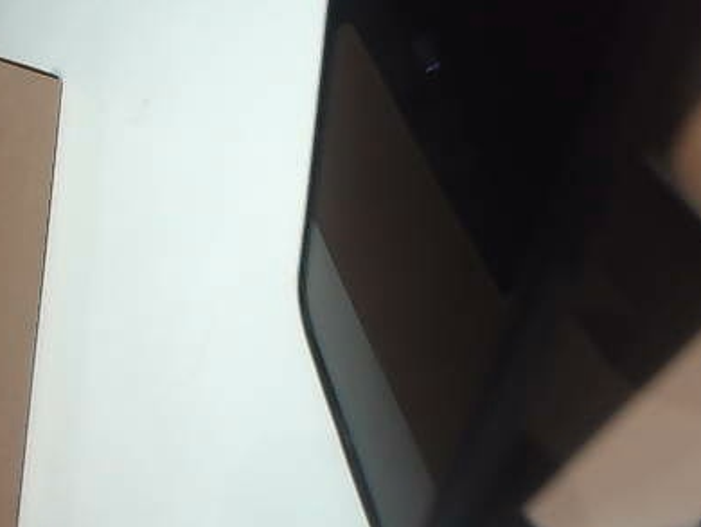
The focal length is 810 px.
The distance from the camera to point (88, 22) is 42.6 centimeters.
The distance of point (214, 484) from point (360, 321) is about 10.8 centimeters.
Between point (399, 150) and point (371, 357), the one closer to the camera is point (399, 150).
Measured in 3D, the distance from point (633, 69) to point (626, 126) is 0.6 centimeters.
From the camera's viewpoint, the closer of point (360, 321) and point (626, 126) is point (626, 126).
